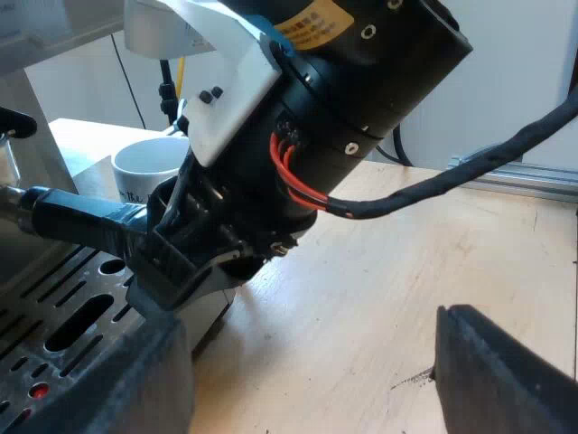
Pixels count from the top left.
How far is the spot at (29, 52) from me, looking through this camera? 24.9 cm
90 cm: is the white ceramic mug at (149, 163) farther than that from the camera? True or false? false
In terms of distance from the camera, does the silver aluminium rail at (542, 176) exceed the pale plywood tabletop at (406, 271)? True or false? true
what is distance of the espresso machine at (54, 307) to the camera 37.0 cm
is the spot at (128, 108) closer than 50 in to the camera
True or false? false
